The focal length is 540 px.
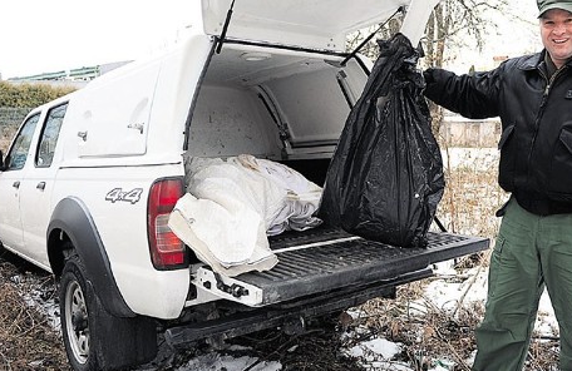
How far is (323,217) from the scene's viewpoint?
3.20 m

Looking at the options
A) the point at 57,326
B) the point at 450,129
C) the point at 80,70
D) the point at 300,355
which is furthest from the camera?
the point at 80,70

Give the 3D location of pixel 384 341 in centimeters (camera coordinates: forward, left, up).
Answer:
(377, -68, -108)

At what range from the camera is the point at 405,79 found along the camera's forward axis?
9.53 feet

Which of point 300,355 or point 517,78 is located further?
point 300,355

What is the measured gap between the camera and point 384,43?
2867 mm

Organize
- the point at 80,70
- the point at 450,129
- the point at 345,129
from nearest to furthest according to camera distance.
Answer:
the point at 345,129 < the point at 450,129 < the point at 80,70

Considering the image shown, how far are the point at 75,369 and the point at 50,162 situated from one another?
1476mm

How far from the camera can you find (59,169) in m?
3.71

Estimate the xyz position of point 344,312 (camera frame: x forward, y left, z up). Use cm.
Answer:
(387, -42, -90)

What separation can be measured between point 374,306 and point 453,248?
5.36 feet

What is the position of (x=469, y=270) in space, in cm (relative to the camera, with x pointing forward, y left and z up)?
(542, -186, -86)

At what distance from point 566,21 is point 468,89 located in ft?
2.20

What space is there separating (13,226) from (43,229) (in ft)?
3.32

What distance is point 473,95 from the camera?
3.01 metres

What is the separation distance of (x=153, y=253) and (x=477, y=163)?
5.03 m

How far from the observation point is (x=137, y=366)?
3154mm

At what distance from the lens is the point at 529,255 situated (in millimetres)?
2654

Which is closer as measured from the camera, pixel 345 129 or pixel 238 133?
pixel 345 129

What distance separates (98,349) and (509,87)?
8.49 ft

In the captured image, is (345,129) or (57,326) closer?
(345,129)

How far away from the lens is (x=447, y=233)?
3.29 meters

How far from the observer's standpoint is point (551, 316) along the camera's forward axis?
4.22 m
